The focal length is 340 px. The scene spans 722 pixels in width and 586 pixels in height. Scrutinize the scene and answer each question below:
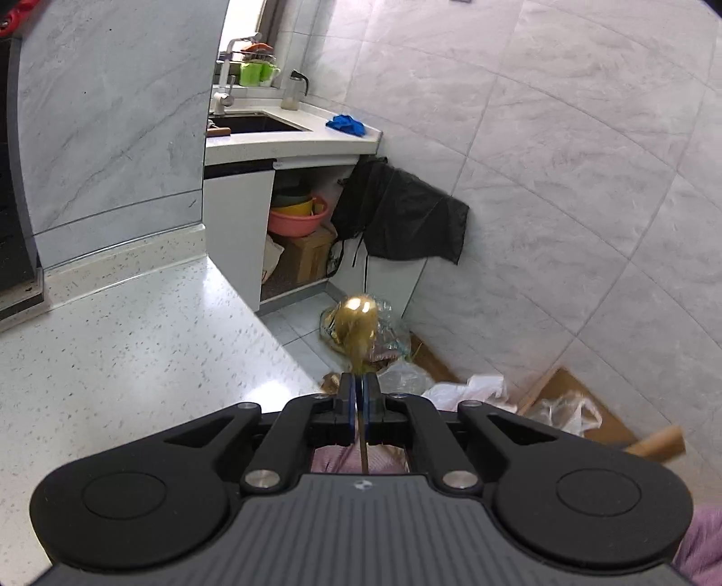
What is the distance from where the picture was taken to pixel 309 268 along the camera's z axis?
1.405 m

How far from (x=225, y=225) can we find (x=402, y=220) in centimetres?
58.4

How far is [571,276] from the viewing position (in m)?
0.839

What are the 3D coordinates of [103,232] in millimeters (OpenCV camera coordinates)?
(-280, -75, 279)

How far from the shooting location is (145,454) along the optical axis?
0.062m

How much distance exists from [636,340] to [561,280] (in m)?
0.302

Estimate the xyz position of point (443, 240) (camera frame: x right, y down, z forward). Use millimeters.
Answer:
(265, -202, 1073)

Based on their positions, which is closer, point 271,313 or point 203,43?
point 203,43

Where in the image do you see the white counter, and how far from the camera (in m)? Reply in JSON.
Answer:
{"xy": [135, 342], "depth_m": 0.265}

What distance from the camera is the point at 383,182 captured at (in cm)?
114.8

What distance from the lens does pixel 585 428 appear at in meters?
0.774

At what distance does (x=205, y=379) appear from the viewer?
0.263 metres

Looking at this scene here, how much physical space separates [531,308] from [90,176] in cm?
108.6

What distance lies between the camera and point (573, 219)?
2.585 feet

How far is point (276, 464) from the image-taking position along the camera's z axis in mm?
66

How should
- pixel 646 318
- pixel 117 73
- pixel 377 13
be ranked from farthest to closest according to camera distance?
pixel 377 13
pixel 646 318
pixel 117 73

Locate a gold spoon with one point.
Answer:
[358,325]

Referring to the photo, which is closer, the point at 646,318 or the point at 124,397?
the point at 124,397

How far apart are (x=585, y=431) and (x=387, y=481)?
108.6 cm
